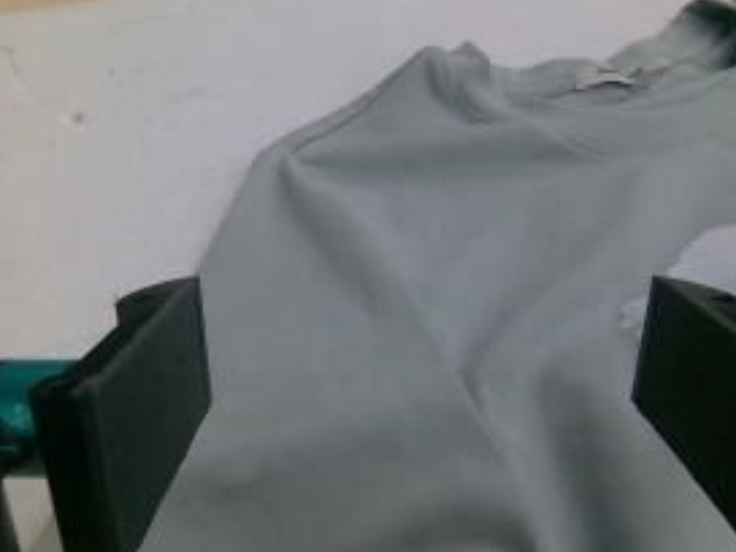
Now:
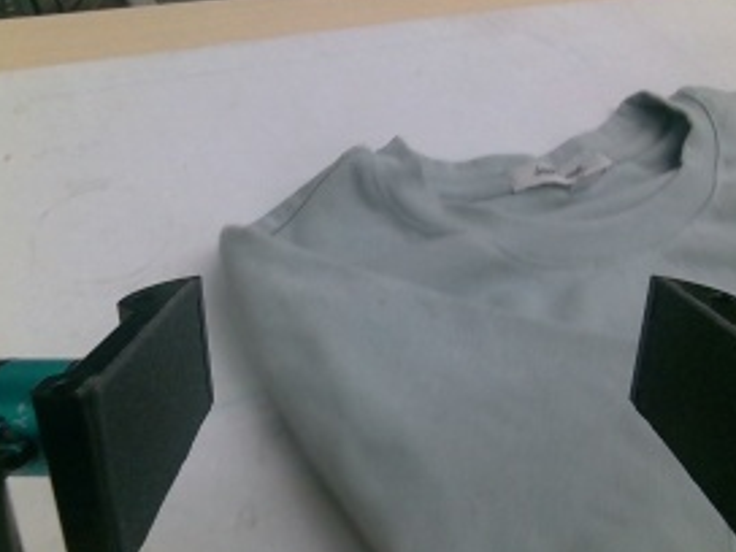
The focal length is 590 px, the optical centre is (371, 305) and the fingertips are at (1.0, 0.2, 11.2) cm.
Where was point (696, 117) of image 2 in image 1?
out of view
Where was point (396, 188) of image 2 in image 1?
[465, 84]
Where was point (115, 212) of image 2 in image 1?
[211, 114]
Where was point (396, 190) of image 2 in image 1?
[464, 86]
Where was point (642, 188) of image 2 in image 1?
[701, 83]
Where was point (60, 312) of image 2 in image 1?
[172, 197]
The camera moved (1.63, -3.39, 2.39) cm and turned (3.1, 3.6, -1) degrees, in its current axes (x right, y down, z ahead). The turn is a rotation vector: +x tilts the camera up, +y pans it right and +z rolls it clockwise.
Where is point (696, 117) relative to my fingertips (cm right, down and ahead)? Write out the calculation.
Match in image 1: out of view, so can't triangulate
Depth by eye ~ 30.3 cm
Right of the camera ~ 16.9 cm
Down from the camera ~ -9.8 cm
From the fingertips = (right, down, depth) - fingertips = (16.9, -9.8, 30.3) - (1.0, 0.2, 11.2) = (15.9, -10.0, 19.1) cm
Is that point where the fingertips would close? no
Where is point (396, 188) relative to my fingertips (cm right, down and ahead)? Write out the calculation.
Match in image 1: (465, 84)
Lens distortion: small
Corrected for the turn = (465, 84) rotated by (-3.1, -3.6, 1) degrees = (429, 123)
Disparity in y = 123 - 188 = -65 px
Pixels from centre = 123 - 305 = -182 px
Depth = (focal length * move down - pixels from centre * move ahead) / disparity = (590 * (-3.39) - (-182) * 2.39) / (-65) = (-2000.1 - (-434.98)) / (-65) = -1565.12 / (-65) = 24.1 cm
Right of the camera = (x - centre x) * depth / focal length = (396 - 371) * 24.1 / 590 = 1.0 cm
Down from the camera = (y - centre y) * depth / focal length = (188 - 305) * 24.1 / 590 = -4.8 cm
From the fingertips = (right, down, depth) - fingertips = (1.0, -4.8, 24.1) - (1.0, 0.2, 11.2) = (0.0, -5.0, 12.9) cm
Is that point where the fingertips would close? no
